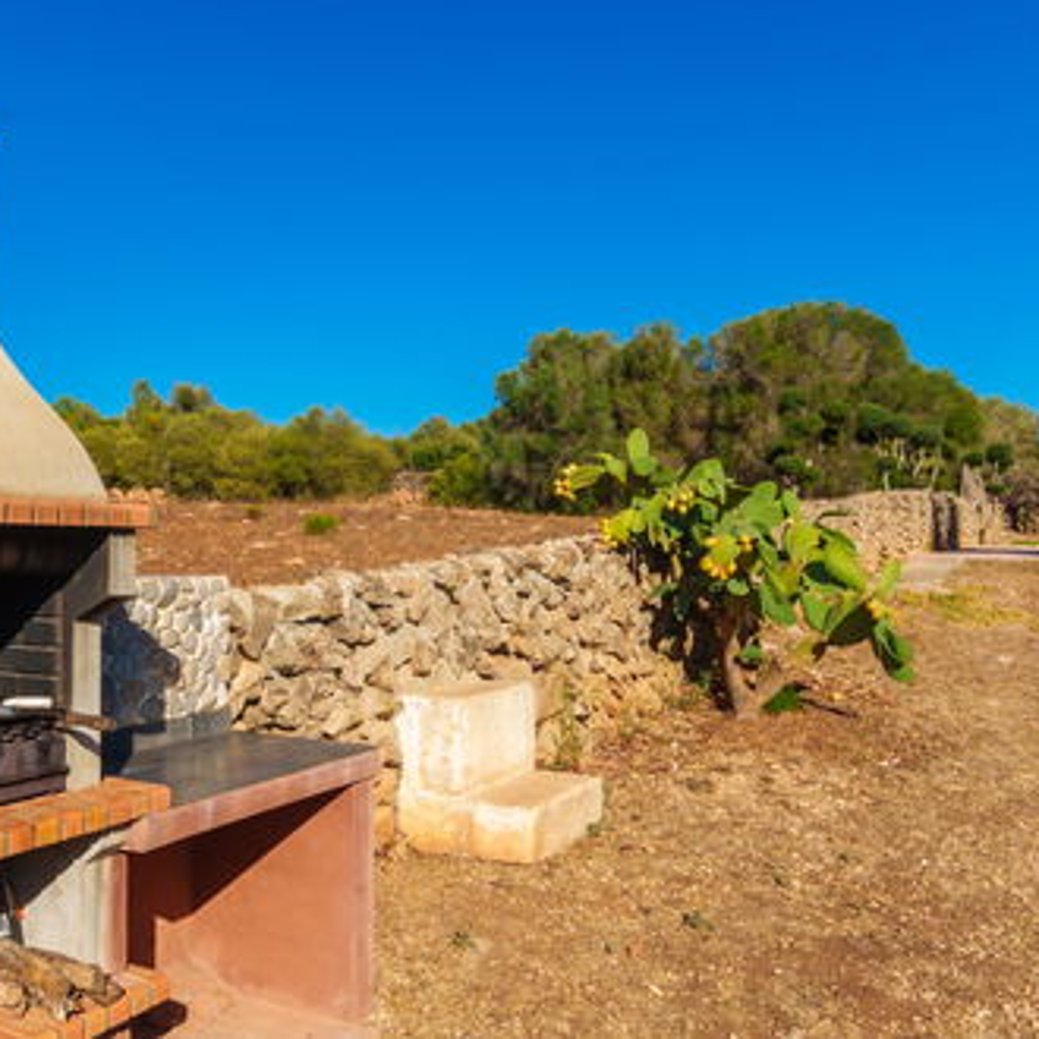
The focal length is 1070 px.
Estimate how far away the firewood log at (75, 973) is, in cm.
278.3
